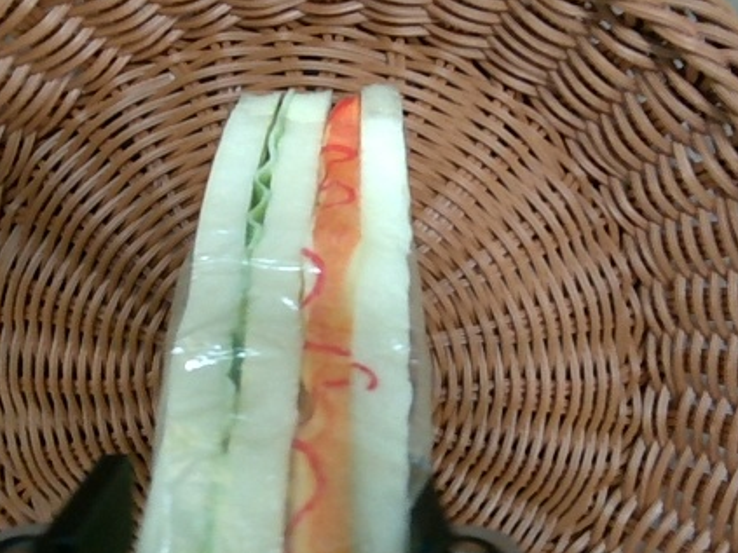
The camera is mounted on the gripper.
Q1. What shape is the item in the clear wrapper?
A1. Long, layered wedge

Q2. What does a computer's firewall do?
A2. A firewall monitors network traffic and blocks connections that break its security rules.

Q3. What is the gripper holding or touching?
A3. Possibly the wrapped sandwich, between its tips

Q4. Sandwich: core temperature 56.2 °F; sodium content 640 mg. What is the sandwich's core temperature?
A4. The sandwich's core temperature is 56.2 °F.

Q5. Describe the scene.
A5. A wrapped sandwich with pale bread, a green layer and an orange layer with thin red strands is seen in front of a brown woven basket. The basket's weave fills most of the view. Dark gripper tips show at the bottom edge.

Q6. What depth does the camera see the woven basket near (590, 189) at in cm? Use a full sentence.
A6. The woven basket near (590, 189) appears at a camera distance of 21.6 cm.

